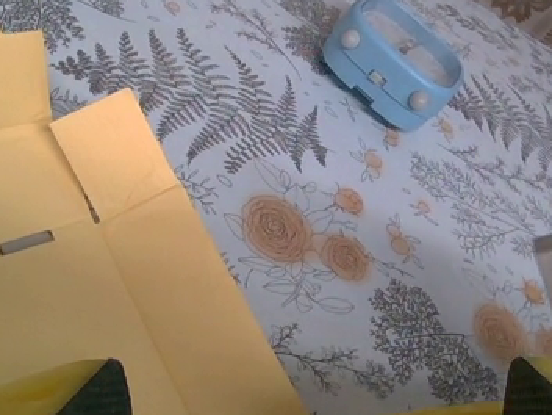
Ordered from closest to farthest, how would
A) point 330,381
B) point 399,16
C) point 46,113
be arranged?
point 46,113 → point 330,381 → point 399,16

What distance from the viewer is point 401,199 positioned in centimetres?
37.5

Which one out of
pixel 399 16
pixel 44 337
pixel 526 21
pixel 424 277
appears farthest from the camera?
pixel 526 21

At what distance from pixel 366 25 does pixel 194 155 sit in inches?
5.58

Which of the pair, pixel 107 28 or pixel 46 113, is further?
pixel 107 28

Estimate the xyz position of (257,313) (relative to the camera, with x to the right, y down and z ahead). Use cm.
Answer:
(-0.8, 4.8, 28.1)

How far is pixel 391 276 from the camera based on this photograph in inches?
13.18

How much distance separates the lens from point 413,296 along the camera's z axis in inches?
13.16

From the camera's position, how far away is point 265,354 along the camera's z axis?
238 millimetres

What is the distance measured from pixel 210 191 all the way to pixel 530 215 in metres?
0.252

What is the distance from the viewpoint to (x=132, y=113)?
0.819 feet

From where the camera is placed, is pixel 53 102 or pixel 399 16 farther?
pixel 399 16

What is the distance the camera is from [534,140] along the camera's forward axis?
49.9cm

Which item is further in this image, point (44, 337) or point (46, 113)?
point (46, 113)

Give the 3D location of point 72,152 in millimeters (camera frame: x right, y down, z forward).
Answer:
(-83, -23, 251)

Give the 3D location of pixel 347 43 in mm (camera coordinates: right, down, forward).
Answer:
(45, -103, 373)

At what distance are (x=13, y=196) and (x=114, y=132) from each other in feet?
0.151

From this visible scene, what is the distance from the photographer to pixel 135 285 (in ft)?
0.808

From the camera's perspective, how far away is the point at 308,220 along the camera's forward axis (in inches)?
12.93

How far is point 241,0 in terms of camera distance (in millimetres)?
411

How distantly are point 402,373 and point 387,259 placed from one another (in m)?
0.065

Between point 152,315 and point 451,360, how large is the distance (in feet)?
0.542

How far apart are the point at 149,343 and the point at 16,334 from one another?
47 mm
